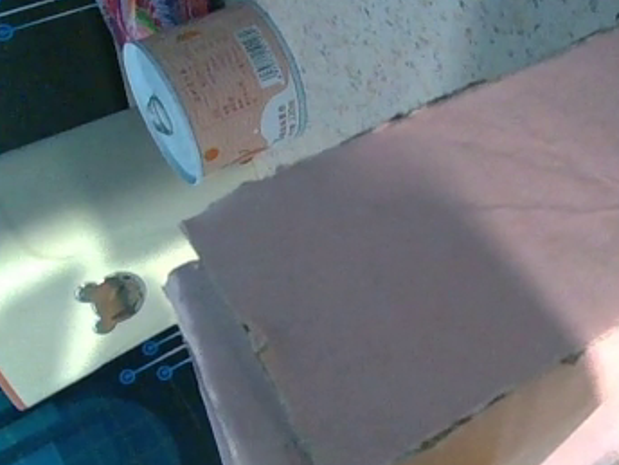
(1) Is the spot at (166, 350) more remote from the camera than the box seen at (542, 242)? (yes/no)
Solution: yes
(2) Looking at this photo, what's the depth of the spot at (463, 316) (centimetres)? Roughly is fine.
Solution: 6
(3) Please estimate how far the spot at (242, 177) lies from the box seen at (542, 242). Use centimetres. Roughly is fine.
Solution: 42
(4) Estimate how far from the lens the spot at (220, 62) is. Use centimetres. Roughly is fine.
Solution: 34
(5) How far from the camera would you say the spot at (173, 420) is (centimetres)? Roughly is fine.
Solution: 82
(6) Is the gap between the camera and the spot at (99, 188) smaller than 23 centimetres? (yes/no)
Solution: no
